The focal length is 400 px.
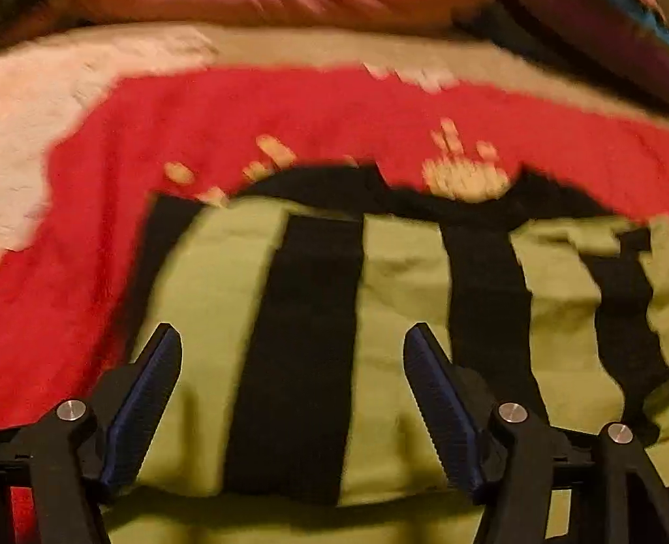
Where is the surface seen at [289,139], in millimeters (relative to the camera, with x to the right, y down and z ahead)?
(-36, -108, 314)

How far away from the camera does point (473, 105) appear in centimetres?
39.5

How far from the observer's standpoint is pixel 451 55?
58.0 cm

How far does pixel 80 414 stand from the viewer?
6.5cm

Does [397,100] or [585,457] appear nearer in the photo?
[585,457]

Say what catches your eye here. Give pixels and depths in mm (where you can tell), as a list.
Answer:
- striped cushion (610, 17)
- green-and-black striped sweater (421, 286): 199 mm
- red blanket (83, 286): 191 mm

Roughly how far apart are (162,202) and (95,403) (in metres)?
0.17

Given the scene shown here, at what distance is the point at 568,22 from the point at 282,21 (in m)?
0.52

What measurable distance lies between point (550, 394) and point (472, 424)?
121 mm

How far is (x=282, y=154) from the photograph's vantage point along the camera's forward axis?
300 mm

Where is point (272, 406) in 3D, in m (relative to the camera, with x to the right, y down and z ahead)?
(-0.023, 0.052, 0.147)

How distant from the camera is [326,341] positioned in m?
0.17

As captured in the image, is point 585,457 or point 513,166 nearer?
point 585,457

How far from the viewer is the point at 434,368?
3.70 inches

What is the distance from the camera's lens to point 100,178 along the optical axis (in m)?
0.24

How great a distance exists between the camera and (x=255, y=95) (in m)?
0.36

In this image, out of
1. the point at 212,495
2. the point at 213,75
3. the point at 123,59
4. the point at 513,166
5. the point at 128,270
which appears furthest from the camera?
the point at 123,59

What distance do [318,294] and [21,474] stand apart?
0.14 metres
